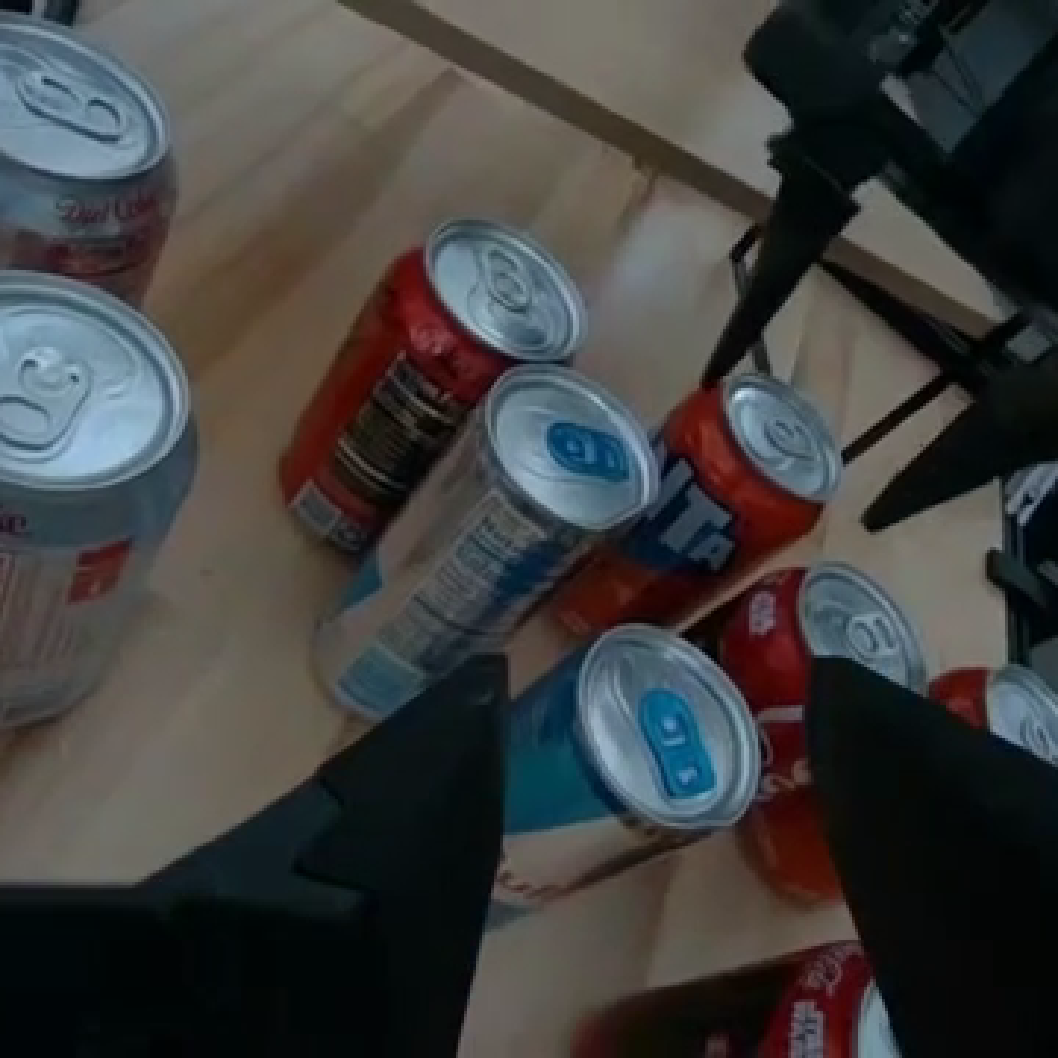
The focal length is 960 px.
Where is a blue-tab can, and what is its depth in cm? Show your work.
Location: (633, 745)
Endpoints: (554, 667), (638, 862)
Apparent size = √((638 − 554)² + (862 − 667)²) = 212 px
Real size ≈ 4.8 cm
Depth = focal length × real size / apparent size = 960 × 4.8 / 212 = 21.7 cm
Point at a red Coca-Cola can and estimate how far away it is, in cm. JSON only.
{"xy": [789, 1009], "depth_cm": 23.4}
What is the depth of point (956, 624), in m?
0.564
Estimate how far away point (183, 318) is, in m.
0.369
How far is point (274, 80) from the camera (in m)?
0.469
